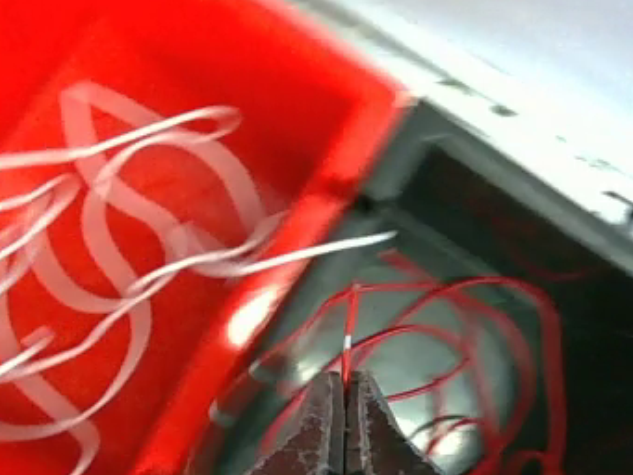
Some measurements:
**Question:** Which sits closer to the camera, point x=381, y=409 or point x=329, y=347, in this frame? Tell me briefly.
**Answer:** Of point x=381, y=409 and point x=329, y=347, the camera is closer to point x=381, y=409.

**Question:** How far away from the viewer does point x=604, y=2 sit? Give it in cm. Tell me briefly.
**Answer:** The distance between the lens and point x=604, y=2 is 25.6 centimetres.

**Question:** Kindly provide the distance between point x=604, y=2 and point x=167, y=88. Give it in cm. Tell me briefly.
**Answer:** Going straight from point x=604, y=2 to point x=167, y=88 covers 15.6 centimetres.

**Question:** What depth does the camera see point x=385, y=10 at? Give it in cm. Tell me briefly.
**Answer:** From the viewpoint of this photo, point x=385, y=10 is 33.1 centimetres away.

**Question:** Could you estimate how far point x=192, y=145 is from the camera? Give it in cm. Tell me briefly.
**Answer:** In this image, the depth of point x=192, y=145 is roughly 26.3 centimetres.

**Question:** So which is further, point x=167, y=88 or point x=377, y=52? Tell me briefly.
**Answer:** Of the pair point x=167, y=88 and point x=377, y=52, the one farther out is point x=377, y=52.

